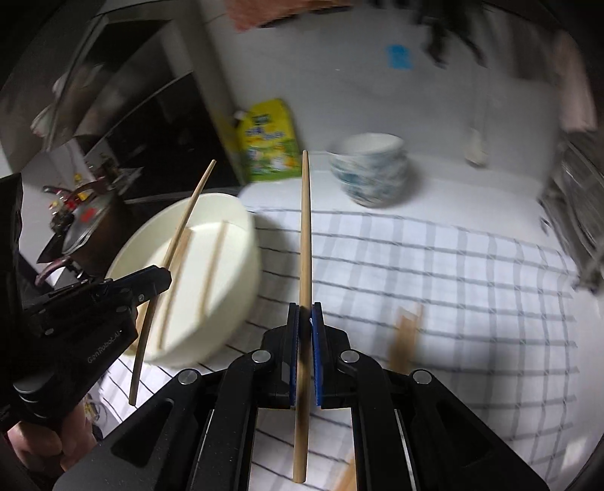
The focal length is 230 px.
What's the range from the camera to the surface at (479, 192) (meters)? Looks like 0.335 meters.
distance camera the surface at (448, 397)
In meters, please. It's about 0.052 meters away.
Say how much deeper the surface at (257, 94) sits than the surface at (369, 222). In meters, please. It's 0.061 meters farther away.
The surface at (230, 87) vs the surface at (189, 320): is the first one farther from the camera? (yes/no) yes
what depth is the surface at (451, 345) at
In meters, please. Estimated at 0.202 meters.
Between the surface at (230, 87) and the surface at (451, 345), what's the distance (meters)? Roughly 0.586 meters in a straight line.
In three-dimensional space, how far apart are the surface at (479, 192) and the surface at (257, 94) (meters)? Estimated: 0.478 meters.
